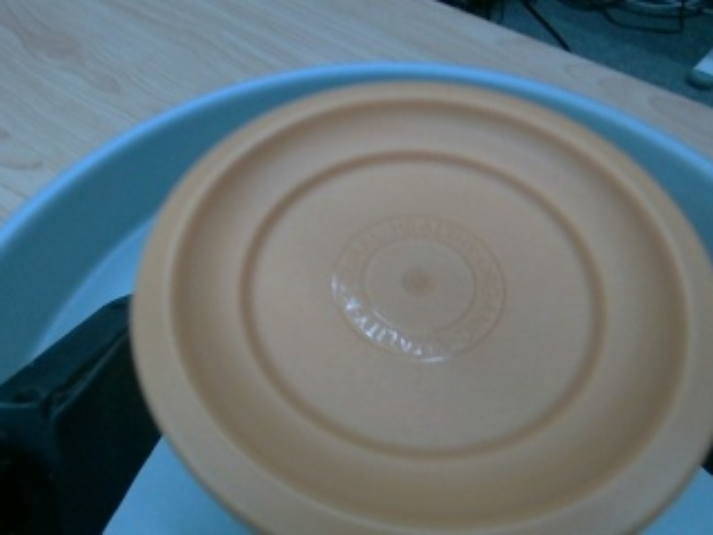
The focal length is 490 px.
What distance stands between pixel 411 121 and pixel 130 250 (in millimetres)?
130

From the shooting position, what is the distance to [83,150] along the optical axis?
23.3 centimetres

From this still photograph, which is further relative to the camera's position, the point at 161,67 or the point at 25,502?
the point at 161,67

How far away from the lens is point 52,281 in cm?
15.5

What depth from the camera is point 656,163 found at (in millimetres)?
160

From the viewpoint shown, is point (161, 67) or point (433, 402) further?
point (161, 67)

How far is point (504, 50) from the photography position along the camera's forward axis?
10.94 inches

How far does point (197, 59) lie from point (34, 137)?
0.095 m

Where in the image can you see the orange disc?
[428,306]

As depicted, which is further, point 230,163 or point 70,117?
point 70,117

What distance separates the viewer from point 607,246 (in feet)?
0.239

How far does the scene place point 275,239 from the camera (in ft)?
0.244

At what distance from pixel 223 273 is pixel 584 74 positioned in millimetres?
265

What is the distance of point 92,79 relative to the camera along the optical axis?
267mm

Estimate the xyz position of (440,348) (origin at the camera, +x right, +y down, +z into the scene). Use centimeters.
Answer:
(1.1, 1.1, 6.6)

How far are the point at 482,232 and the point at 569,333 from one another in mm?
20

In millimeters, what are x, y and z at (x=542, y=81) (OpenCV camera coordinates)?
(101, -101, 261)

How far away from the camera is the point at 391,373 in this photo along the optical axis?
65 millimetres
